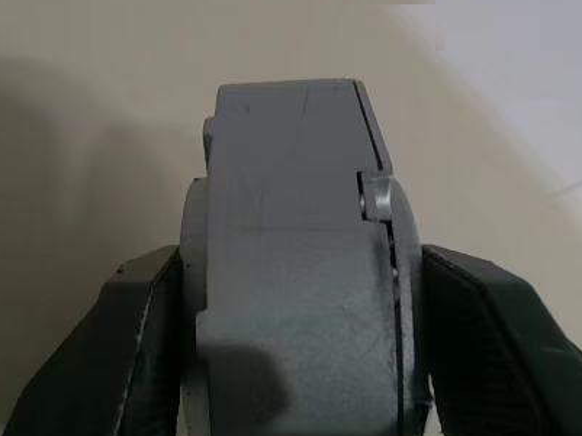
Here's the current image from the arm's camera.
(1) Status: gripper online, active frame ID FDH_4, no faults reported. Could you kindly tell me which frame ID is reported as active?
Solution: FDH_4
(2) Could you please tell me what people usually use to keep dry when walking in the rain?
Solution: An umbrella or a raincoat.
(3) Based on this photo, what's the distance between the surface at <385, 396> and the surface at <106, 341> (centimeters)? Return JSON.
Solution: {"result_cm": 3.6}
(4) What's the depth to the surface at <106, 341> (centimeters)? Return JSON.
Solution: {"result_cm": 6.7}
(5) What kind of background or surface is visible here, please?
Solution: It is a plain, smooth beige surface with soft shadows and a paler area at the upper right.
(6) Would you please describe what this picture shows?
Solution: A grey, blocky object with a narrow seam and a small notch on its right side is seen up close between two dark gripper fingers, against a plain beige background.
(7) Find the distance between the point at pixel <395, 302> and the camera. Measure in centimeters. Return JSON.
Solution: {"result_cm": 8.0}
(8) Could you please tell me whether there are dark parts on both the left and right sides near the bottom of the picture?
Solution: Yes, on both sides.
